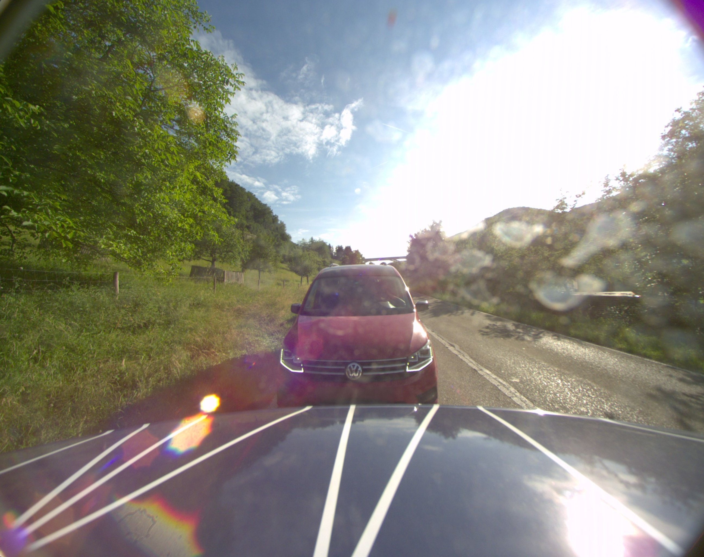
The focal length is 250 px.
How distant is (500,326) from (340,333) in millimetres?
6888

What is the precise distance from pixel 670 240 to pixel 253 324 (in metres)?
10.7

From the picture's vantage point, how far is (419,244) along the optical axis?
102 ft

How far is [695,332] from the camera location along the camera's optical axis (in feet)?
16.7

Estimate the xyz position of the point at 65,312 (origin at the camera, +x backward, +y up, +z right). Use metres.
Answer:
(-4.81, -0.60, -5.60)

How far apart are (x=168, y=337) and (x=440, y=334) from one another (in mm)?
6856

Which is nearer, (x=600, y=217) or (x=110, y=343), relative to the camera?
(x=110, y=343)

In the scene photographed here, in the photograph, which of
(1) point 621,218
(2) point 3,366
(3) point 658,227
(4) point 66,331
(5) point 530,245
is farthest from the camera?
(5) point 530,245

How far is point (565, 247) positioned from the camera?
1882 centimetres

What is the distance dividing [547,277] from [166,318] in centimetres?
1236

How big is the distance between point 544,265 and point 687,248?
5.01 m

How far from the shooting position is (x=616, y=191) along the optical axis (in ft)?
25.3

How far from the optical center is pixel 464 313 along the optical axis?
34.4ft

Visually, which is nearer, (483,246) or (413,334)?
(413,334)

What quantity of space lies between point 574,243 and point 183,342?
22.5 metres

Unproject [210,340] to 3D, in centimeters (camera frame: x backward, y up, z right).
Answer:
(-564, -134, -326)

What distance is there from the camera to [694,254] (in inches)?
193

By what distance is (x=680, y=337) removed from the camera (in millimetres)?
6171

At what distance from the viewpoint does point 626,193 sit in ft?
25.7

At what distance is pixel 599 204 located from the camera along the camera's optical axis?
25.2 ft

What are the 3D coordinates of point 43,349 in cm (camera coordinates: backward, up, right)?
(-371, -102, -464)

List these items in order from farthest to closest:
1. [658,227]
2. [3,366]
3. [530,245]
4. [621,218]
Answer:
[530,245] > [621,218] > [658,227] > [3,366]

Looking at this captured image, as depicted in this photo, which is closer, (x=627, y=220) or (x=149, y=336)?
(x=149, y=336)
